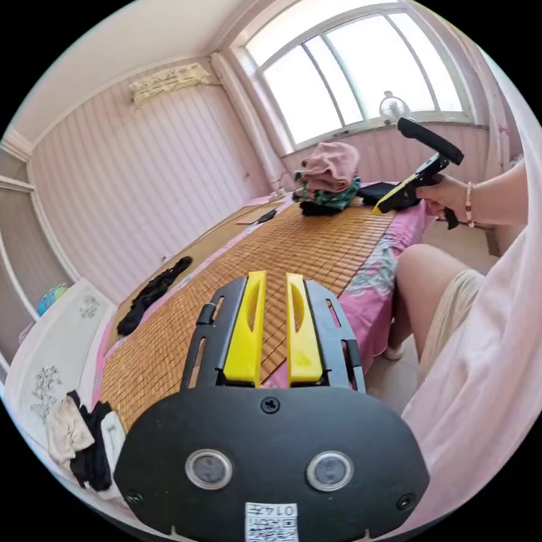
Give me the depth of the surface at 191,167. Reply in plain English.
Answer: Approximately 191.9 cm.
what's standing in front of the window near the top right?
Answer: It's a round fan with a see-through guard.
Estimate how far from the lens the bamboo mat at 287,242 is. Reply in plain English.
Answer: 91.8 cm.
Is the gap between the camera and the long black garment at 154,293 smaller than 70 cm?
Answer: No.
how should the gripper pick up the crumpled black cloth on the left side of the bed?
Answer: Pinch a raised fold of the cloth between the jaws and lift slowly, so it doesn't drag the bedding along.
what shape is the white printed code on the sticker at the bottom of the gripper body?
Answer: The printed code on the sticker is roughly square.
